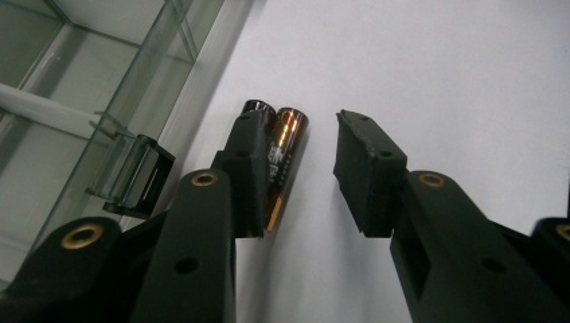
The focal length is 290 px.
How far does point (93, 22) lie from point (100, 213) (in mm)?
93

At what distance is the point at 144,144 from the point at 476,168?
13.9 cm

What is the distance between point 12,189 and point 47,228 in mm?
60

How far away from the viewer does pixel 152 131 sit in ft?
0.386

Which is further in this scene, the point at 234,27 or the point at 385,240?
the point at 234,27

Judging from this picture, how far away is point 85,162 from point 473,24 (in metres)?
0.189

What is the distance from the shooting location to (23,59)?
12.2 centimetres

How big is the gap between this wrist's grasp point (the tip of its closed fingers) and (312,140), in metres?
0.025

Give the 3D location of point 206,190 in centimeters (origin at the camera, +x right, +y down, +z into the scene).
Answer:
(-1.9, 0.7, 7.0)

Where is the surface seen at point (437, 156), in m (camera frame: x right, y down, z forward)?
(0.070, -0.002, 0.133)

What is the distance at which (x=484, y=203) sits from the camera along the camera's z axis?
0.425ft

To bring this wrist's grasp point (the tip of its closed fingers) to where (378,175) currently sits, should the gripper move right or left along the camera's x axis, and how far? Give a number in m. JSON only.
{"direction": "right", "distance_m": 0.021}

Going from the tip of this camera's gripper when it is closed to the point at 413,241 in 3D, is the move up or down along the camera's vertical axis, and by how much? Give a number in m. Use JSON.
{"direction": "down", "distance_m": 0.025}

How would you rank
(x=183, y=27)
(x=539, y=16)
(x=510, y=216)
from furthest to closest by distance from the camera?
(x=539, y=16) → (x=510, y=216) → (x=183, y=27)

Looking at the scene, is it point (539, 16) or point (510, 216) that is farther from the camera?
point (539, 16)

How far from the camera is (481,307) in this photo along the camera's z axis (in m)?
0.046

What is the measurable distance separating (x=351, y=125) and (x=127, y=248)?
0.243 ft

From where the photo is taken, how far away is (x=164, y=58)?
101 millimetres

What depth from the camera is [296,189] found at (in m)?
0.124

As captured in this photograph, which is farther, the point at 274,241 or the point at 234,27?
the point at 234,27

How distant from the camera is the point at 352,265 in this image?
11.8 cm

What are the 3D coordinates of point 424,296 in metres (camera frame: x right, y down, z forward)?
(0.031, 0.030, 0.064)

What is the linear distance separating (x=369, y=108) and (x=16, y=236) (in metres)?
0.154

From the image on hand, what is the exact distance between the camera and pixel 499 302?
46mm

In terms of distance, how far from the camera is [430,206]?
0.068 meters

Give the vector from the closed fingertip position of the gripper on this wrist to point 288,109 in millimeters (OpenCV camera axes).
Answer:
(-3, -15, 4)

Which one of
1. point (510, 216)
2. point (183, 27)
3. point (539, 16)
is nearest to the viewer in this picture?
point (183, 27)
